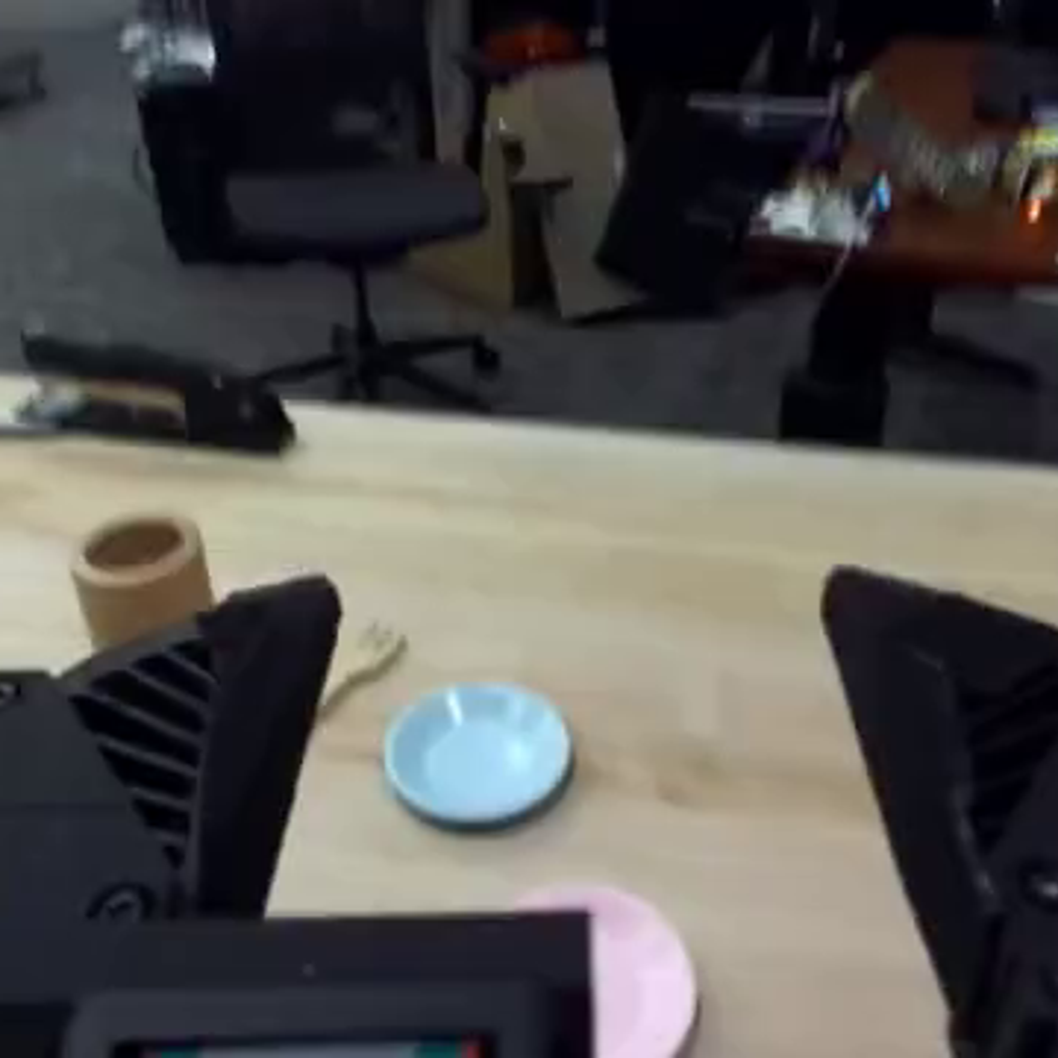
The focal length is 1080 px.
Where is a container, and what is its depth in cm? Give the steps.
Position in the image: (145, 574)
Edge pixels: (78, 595), (203, 554)
Apparent size = √((203 - 78)² + (595 - 554)²) = 132 px
Actual size ≈ 5.6 cm
Distance = focal length · actual size / apparent size = 1080 · 5.6 / 132 = 45.8 cm
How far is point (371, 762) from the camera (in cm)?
46.7
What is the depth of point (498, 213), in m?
2.965
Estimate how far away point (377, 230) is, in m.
2.082
